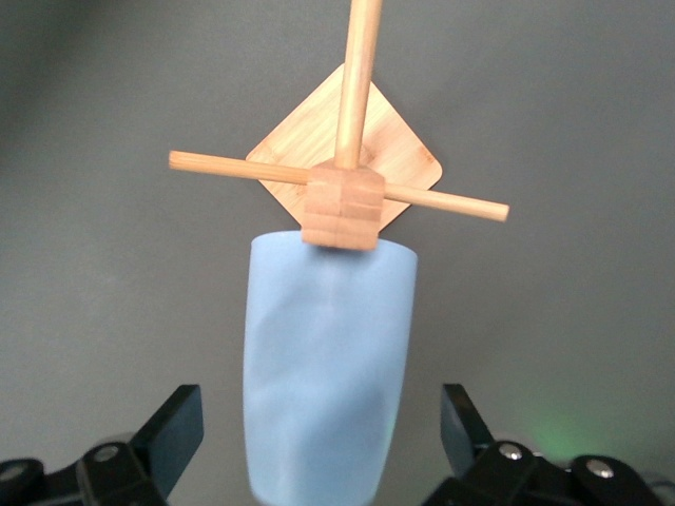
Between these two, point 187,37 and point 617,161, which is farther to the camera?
point 617,161

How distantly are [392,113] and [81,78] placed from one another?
33.9cm

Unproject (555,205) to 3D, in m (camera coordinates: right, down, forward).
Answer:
(0.251, -0.058, 0.473)

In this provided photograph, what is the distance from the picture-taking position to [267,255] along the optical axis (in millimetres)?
164

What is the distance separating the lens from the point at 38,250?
48.3 cm

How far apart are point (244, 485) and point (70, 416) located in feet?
0.82

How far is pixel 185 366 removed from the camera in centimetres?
52.0

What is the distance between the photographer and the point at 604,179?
466 mm

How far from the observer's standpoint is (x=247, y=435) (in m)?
0.17

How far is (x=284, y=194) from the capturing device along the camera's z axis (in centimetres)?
46.1

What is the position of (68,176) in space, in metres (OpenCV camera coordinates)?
(-0.312, -0.089, 0.463)

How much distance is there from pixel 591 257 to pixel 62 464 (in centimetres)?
74.3

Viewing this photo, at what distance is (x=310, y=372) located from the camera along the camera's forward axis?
0.15 metres

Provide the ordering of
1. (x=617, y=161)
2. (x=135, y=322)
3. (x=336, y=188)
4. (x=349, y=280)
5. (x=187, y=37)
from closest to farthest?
(x=336, y=188) < (x=349, y=280) < (x=187, y=37) < (x=617, y=161) < (x=135, y=322)

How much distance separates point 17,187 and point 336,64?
0.39m

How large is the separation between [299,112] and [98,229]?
27.3 centimetres

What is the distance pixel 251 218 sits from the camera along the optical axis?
1.560ft

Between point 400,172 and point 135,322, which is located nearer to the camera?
point 400,172

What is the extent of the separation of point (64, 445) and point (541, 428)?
2.113 feet

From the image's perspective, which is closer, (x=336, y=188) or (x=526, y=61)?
(x=336, y=188)

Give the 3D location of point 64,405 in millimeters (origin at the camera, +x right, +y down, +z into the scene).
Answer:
(-363, 199, 533)

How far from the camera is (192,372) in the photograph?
1.714 ft

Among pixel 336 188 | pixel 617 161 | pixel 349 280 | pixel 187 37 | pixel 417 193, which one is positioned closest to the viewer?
pixel 336 188
